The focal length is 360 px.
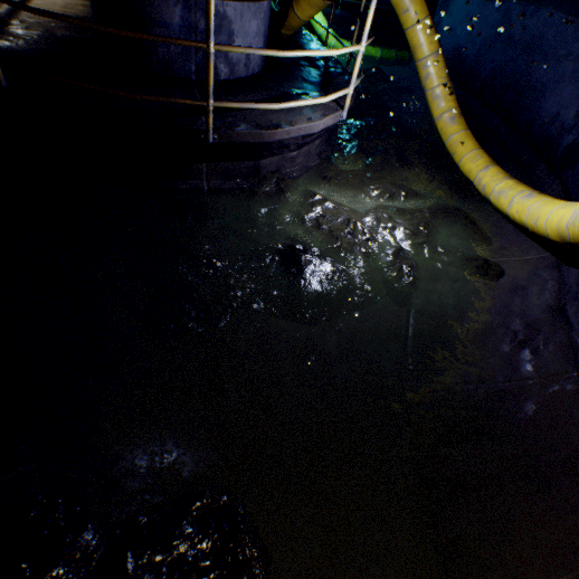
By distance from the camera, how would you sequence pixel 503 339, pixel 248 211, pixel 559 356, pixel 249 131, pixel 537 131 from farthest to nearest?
pixel 537 131 → pixel 248 211 → pixel 249 131 → pixel 503 339 → pixel 559 356

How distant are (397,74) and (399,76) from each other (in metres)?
0.15

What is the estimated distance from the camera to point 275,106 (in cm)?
333

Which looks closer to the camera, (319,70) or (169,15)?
(169,15)

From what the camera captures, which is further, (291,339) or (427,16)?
(427,16)

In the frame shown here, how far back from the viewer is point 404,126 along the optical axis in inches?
239

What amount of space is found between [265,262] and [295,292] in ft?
1.43

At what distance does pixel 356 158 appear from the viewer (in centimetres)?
523

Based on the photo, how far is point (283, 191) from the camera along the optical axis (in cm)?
419

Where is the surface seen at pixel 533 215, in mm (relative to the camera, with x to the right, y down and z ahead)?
(2574, -783, 3613)

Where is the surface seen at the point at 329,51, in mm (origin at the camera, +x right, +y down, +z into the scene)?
(391, -2304, 3302)

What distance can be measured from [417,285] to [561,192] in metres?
2.65

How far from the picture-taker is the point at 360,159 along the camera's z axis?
5234 millimetres

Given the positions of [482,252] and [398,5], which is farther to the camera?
[398,5]

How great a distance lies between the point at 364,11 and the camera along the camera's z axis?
419 inches

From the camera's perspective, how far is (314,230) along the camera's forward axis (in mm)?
3810

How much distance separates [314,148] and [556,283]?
3.21 m

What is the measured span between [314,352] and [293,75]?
13.3 feet

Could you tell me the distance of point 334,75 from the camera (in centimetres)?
528

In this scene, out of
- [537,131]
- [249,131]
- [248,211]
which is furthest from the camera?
[537,131]

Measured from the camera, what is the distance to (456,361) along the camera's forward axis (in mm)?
3015

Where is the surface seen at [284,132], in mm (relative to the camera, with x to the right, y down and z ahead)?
(-45, -1657, 3663)

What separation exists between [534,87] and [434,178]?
253 cm
